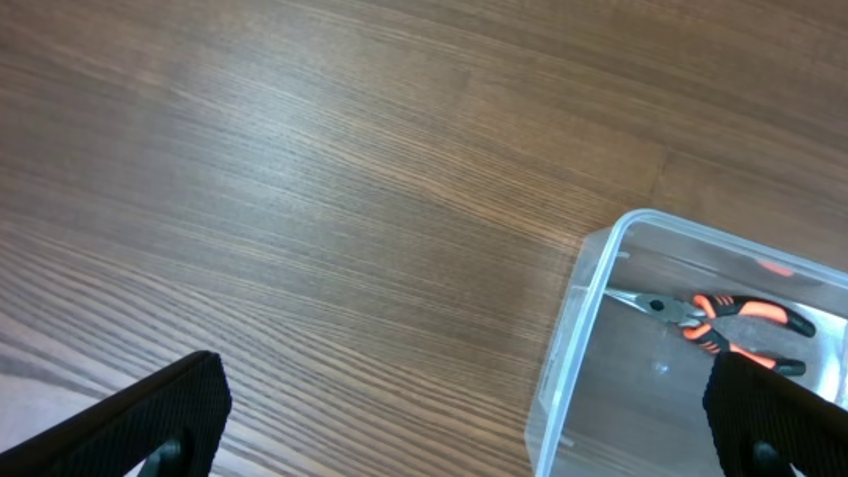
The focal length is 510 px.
Question: Give the lateral move that would center the gripper on the pliers.
Answer: It comes to 6.1 in to the right.

Question: How much further along its pointing direction must the tool tip go to reach the level of the pliers?
Answer: Something like 9.1 in.

